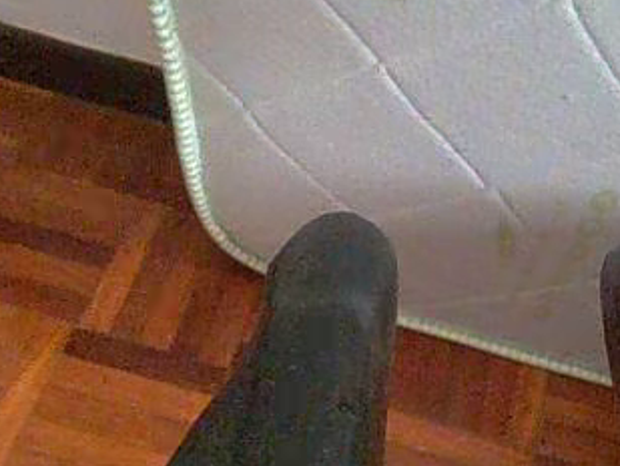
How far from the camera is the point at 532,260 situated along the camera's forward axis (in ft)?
1.699

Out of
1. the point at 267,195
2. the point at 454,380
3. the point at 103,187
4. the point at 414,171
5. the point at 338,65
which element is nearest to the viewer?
the point at 338,65

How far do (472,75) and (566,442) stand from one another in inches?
13.61

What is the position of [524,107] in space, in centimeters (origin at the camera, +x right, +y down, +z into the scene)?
(10.9, -6.4, 40.2)

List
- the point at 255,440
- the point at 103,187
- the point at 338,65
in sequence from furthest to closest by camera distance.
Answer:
the point at 103,187, the point at 338,65, the point at 255,440

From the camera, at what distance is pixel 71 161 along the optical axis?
29.34 inches

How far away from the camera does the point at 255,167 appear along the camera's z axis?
53.0cm

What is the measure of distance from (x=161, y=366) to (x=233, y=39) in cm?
30.9

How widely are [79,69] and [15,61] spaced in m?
0.062

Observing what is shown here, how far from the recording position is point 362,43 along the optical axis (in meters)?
0.402

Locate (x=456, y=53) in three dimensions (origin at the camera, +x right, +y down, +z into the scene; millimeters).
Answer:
(71, -87, 386)

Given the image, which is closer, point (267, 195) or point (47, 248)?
point (267, 195)

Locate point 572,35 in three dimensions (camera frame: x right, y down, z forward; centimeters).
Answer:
(11.8, -9.0, 35.3)

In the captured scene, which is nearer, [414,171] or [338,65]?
[338,65]

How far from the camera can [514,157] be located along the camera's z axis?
0.435 metres

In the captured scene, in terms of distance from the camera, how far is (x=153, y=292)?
0.683 meters

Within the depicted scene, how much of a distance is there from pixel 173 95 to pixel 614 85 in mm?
250

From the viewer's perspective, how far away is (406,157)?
465 millimetres

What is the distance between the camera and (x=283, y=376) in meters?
0.068

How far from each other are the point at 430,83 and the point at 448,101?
15 mm

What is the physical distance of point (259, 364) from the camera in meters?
0.071

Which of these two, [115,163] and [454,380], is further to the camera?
[115,163]

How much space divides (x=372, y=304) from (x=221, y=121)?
0.426m
